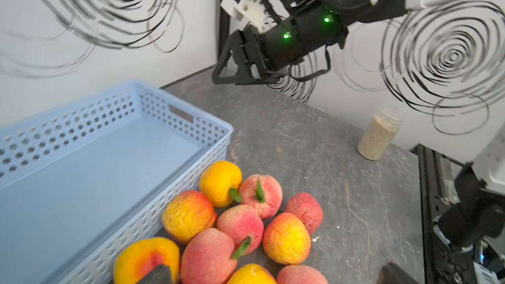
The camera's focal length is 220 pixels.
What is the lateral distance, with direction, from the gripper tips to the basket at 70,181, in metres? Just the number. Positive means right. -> -0.335
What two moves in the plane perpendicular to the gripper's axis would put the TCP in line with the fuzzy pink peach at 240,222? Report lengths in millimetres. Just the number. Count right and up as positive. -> -47, -136
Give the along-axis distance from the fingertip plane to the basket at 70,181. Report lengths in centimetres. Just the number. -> 24.0
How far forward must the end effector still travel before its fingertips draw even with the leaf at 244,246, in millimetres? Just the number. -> 149
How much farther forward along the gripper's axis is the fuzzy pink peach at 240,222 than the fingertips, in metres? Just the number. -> 0.167
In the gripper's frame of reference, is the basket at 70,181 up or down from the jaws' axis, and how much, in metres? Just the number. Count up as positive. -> -0.122
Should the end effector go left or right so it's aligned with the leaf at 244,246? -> left
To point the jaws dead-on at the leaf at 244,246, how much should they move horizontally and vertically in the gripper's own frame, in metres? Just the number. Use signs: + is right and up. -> -0.040, -0.160
